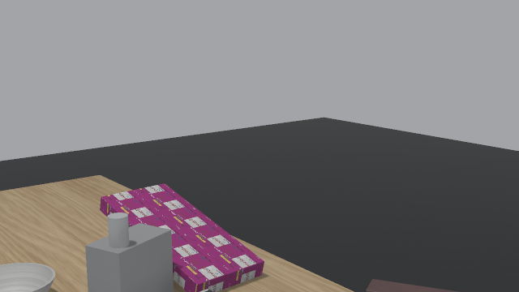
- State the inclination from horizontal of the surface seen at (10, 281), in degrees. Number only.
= 49
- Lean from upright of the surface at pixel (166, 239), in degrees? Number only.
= 0
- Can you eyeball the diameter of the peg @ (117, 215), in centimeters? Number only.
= 2
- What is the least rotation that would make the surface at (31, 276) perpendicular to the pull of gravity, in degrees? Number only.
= 56
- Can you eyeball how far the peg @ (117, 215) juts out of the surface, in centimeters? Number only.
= 3
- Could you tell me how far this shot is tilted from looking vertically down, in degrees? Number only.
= 79
